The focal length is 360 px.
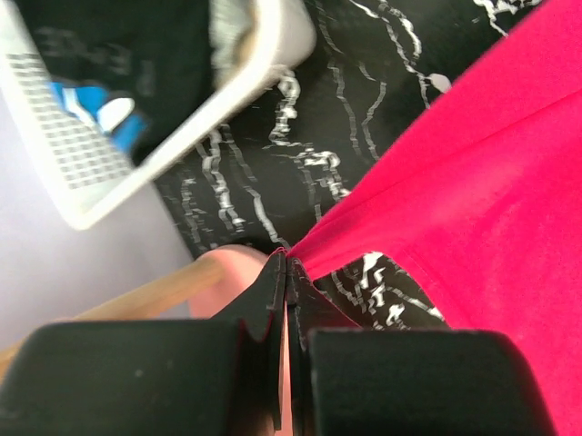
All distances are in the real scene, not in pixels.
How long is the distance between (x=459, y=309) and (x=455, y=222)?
6.8cm

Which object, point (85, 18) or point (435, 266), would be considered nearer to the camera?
point (435, 266)

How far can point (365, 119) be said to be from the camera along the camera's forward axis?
0.874 ft

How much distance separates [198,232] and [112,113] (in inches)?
6.38

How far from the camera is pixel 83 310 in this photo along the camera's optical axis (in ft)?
1.281

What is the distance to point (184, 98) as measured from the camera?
27.6 cm

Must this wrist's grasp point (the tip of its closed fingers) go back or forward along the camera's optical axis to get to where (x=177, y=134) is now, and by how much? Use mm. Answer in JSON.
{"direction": "forward", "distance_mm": 84}

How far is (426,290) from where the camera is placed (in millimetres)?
268

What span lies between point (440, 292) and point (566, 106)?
14.2cm

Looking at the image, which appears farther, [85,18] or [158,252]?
[158,252]

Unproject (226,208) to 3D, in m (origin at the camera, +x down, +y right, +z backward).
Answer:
(-0.014, -0.071, -0.384)

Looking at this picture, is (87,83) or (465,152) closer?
(465,152)

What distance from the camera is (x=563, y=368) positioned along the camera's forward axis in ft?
0.103

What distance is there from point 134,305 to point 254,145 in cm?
17.8

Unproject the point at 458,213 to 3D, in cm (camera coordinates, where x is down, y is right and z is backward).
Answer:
(-0.6, 11.2, -23.8)

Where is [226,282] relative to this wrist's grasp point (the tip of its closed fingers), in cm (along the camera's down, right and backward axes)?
(4.5, -6.7, -22.3)

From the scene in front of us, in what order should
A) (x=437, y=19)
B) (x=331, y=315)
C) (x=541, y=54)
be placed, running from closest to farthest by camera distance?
(x=331, y=315) < (x=541, y=54) < (x=437, y=19)

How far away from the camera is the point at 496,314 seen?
246 mm

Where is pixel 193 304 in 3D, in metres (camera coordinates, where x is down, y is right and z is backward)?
(0.100, -0.118, -0.423)

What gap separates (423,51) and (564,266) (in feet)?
0.531

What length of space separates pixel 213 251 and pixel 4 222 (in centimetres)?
22.3

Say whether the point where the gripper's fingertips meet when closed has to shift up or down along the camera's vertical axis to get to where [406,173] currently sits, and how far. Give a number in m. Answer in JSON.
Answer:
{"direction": "up", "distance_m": 0.053}

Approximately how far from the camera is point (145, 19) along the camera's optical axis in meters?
0.261

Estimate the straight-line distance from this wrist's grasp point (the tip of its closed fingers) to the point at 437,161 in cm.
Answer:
14.2

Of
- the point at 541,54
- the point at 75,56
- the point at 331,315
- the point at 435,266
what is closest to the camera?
the point at 331,315

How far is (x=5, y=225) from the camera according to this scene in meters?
0.369

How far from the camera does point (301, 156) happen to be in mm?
310
